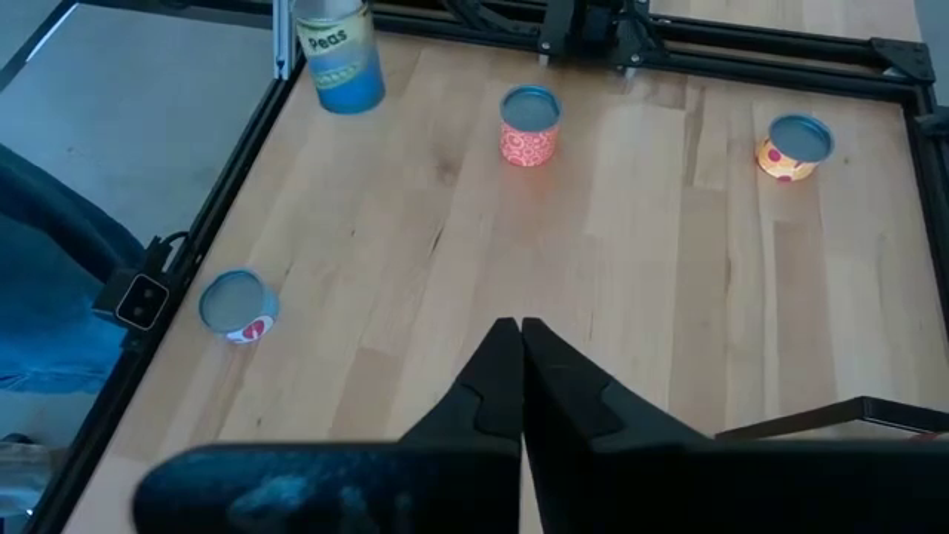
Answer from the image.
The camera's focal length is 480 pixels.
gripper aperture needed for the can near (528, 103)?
About 5.7 cm.
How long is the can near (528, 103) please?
About 8.3 cm.
